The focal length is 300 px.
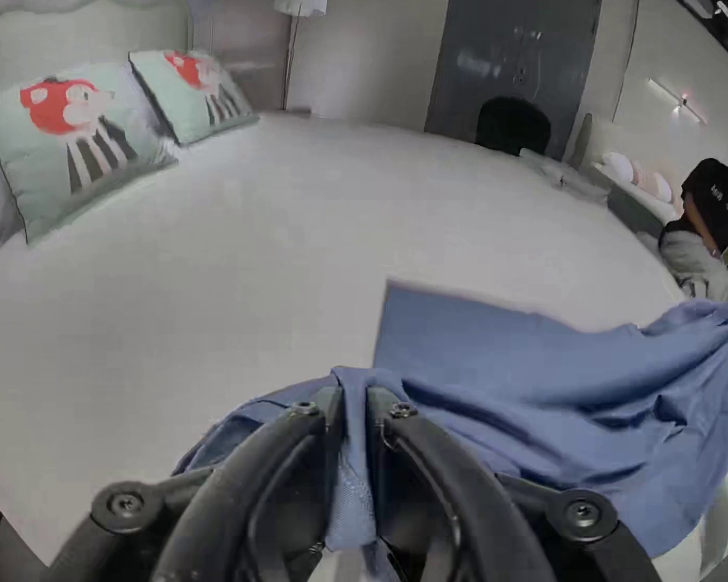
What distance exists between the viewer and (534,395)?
234 mm

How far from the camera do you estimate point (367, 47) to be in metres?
2.049

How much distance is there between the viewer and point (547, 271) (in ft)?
1.507

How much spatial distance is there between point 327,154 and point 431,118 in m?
2.218

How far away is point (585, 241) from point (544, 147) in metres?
1.380

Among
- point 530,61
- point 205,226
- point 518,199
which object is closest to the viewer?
point 205,226

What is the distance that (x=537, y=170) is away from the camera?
99.3 cm

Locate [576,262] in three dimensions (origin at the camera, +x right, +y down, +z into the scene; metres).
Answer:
(0.424, -0.049, 0.500)

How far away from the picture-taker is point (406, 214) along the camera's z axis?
20.80 inches

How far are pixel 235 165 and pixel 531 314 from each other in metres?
0.678

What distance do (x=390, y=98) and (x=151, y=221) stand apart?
2612 millimetres

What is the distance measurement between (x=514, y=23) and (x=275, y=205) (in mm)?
2907

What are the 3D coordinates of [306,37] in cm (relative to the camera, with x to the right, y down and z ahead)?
(-51.9, -229.8, 202.1)

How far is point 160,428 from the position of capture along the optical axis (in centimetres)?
20.1

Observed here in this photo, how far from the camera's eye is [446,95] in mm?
2267

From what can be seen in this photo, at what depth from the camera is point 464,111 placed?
2342 millimetres

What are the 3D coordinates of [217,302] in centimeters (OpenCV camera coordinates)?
(-16.8, 1.5, 31.7)

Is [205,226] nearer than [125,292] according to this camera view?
No

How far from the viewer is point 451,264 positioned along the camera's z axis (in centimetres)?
42.9

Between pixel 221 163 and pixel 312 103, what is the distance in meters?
2.348

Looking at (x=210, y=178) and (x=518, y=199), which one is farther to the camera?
(x=518, y=199)

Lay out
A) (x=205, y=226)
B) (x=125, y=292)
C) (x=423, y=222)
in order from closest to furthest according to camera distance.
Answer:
1. (x=125, y=292)
2. (x=205, y=226)
3. (x=423, y=222)

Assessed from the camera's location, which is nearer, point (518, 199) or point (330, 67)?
point (518, 199)
